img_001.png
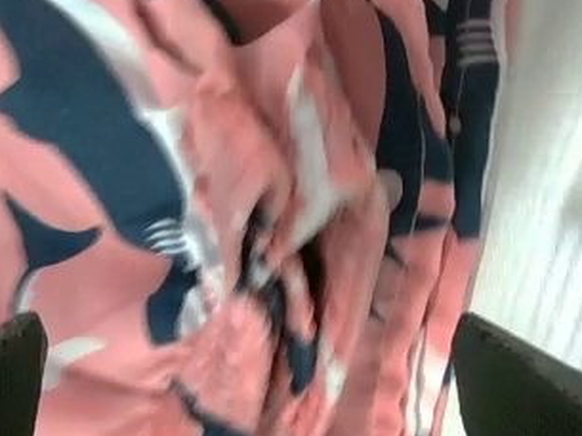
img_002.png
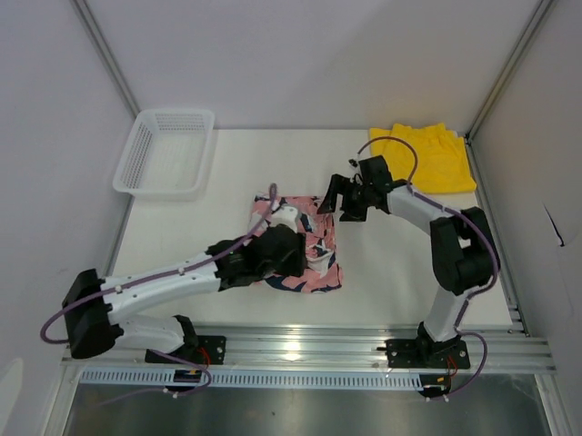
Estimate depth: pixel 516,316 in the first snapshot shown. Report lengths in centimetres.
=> Approx. 19.2 cm
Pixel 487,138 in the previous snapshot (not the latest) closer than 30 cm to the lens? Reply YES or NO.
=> YES
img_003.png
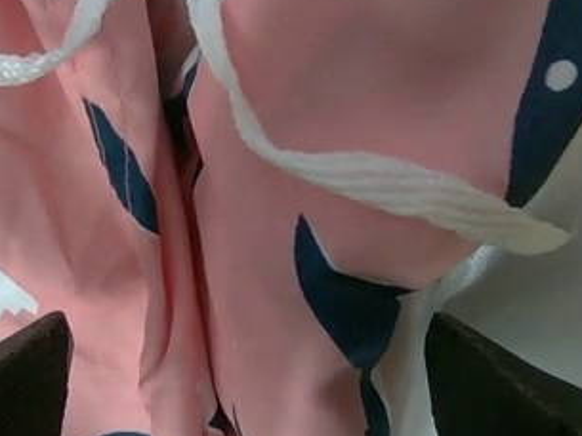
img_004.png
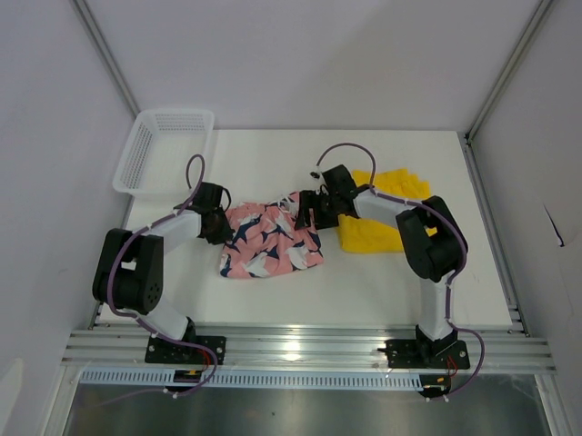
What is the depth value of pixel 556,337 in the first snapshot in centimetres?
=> Approx. 18.9 cm
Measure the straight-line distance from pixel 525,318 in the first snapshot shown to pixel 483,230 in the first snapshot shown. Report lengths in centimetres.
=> Approx. 2.5 cm
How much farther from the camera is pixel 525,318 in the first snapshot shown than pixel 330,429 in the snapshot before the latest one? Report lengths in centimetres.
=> 6.1 cm
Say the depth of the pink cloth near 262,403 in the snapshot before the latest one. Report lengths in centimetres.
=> Approx. 13.5 cm
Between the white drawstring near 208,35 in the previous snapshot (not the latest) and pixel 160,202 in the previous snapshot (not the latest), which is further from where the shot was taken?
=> Pixel 160,202 in the previous snapshot (not the latest)
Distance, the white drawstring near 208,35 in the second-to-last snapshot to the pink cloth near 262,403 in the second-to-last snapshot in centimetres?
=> Approx. 6.8 cm
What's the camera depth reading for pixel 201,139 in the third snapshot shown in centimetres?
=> Approx. 12.7 cm
